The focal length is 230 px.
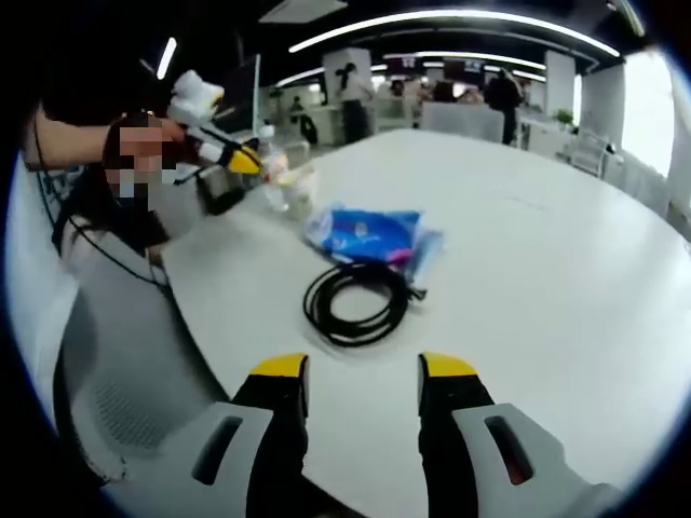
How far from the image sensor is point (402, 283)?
24.2 centimetres

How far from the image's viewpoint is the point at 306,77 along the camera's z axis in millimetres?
3439

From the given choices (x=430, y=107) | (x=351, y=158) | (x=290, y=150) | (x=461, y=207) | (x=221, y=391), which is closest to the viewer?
(x=221, y=391)

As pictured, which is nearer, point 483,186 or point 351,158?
point 483,186

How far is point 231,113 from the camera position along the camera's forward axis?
53.5 cm

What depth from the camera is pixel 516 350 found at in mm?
179

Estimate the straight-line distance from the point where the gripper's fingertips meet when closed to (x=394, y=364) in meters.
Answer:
0.088

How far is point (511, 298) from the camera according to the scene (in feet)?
0.756

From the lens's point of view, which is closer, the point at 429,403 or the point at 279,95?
the point at 429,403

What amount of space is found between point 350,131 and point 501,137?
2.843m

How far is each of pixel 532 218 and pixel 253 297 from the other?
1.659 feet

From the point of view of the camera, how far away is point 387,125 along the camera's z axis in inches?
103.21

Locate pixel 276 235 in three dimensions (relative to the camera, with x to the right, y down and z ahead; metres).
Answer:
(-0.142, -0.030, 0.388)

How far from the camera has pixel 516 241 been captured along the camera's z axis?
1.010 ft

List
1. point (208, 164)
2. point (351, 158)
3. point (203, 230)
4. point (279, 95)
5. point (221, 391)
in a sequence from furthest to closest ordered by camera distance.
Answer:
point (279, 95), point (351, 158), point (203, 230), point (208, 164), point (221, 391)

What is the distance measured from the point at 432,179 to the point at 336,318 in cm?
41.5

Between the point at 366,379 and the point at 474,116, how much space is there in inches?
46.95

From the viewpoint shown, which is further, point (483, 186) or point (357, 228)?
point (483, 186)

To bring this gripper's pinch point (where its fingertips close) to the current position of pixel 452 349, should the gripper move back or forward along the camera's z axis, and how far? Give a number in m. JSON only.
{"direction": "forward", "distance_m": 0.070}

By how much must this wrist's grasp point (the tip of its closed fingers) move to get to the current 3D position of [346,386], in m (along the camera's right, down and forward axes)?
(-0.022, 0.067, 0.055)

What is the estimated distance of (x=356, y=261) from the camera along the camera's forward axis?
0.953 feet

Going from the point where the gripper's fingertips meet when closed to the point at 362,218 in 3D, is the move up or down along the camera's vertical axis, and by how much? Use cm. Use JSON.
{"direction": "up", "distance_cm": 10.5}

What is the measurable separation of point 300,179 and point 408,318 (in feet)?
0.934

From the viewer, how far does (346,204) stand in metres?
0.447

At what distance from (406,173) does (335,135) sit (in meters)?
3.661

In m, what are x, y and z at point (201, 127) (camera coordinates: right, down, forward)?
(-0.231, -0.185, 0.243)

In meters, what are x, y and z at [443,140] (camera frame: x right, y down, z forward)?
(0.353, -0.462, 0.818)
